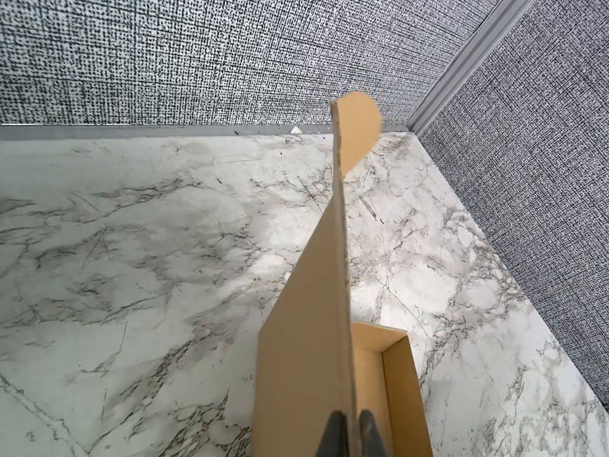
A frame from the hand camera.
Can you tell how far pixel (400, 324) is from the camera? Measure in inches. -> 15.4 inches.
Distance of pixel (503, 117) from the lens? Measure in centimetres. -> 61.2 centimetres.
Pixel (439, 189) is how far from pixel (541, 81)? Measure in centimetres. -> 26.1 centimetres.
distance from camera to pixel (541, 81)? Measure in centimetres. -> 55.5 centimetres.
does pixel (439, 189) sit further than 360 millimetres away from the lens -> Yes.
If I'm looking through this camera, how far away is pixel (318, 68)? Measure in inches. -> 18.8 inches.
